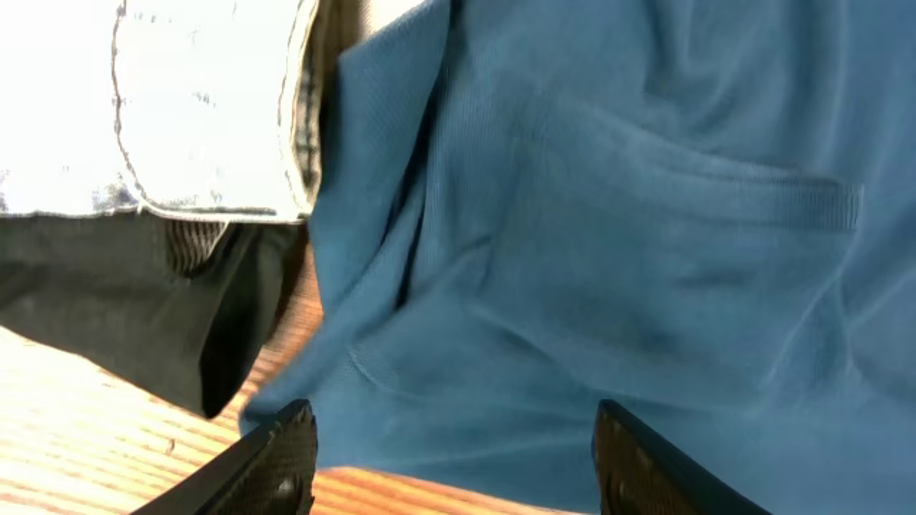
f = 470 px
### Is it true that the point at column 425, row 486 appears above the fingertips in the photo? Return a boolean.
False.

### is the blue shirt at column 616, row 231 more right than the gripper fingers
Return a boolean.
true

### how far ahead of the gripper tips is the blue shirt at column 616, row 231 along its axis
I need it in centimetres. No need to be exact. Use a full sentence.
The approach depth from the fingertips to the blue shirt at column 616, row 231 is about 11 cm.

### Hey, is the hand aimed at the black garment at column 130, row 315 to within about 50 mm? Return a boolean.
false

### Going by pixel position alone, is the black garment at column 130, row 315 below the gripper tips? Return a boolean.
False.

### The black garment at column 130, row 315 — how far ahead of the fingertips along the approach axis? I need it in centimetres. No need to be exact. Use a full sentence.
The forward offset of the black garment at column 130, row 315 from the gripper's fingertips along the gripper's pointing direction is 5 cm.

